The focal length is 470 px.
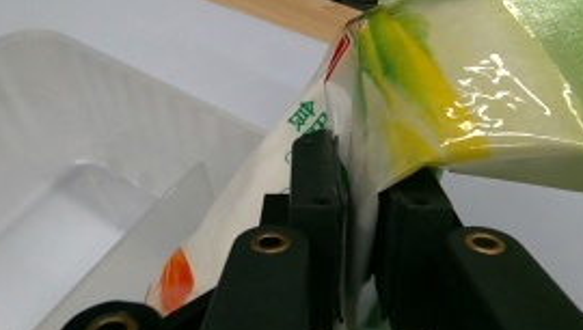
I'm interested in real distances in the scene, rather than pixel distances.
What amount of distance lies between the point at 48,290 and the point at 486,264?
24.2cm

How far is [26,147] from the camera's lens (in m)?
0.266

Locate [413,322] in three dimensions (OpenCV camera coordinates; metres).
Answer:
(0.022, 0.029, 0.085)

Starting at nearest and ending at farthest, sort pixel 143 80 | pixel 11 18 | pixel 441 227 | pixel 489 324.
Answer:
1. pixel 489 324
2. pixel 441 227
3. pixel 143 80
4. pixel 11 18

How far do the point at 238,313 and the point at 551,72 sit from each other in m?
0.070

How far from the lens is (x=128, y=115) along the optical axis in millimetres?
245

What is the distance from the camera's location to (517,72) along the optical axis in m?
0.085

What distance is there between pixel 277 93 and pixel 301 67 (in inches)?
1.33

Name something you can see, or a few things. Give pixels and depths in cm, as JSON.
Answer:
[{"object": "tray", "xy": [14, 218], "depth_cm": 27.1}]

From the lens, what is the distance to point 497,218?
0.276 m

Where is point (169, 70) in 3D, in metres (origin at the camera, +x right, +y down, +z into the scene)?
(-0.092, -0.072, 0.356)

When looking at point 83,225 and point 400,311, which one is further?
point 83,225

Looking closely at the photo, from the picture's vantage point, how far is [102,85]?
0.239m

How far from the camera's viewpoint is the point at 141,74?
0.218 meters

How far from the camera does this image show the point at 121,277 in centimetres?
19.4

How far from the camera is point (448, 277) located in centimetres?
7.2

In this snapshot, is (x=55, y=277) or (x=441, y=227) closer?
(x=441, y=227)

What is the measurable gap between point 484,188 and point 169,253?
194 millimetres
